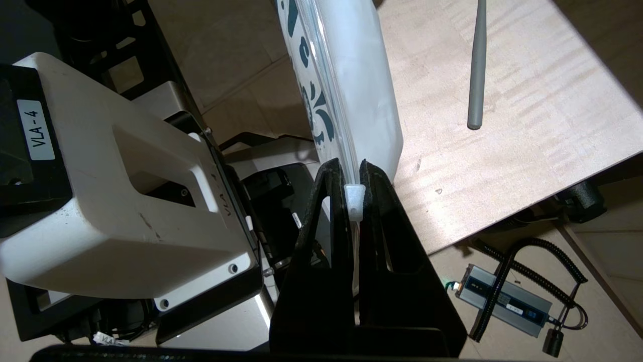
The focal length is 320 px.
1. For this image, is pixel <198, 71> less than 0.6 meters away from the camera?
No
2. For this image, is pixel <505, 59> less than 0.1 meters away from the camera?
No
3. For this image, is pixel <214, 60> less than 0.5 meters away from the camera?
No
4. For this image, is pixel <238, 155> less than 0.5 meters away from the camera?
No
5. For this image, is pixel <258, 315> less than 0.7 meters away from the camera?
Yes
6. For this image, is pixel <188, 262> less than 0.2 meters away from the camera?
No
